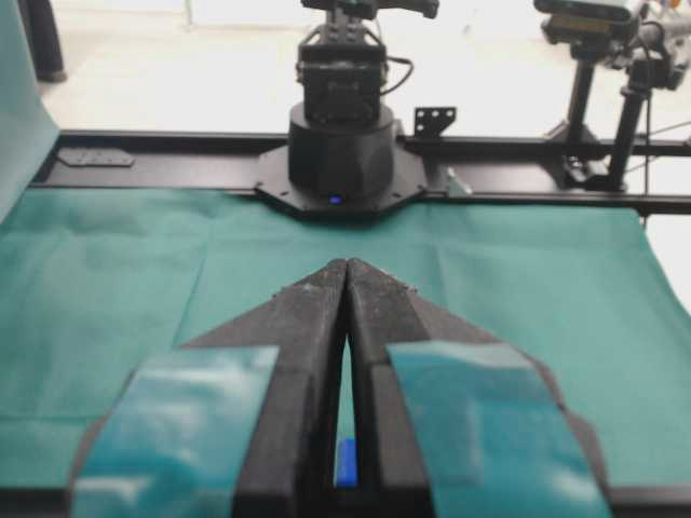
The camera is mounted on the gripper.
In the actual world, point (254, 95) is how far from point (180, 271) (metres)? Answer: About 2.542m, straight-line.
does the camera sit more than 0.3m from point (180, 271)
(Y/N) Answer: Y.
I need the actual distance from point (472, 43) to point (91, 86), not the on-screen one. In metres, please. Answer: roughly 2.006m
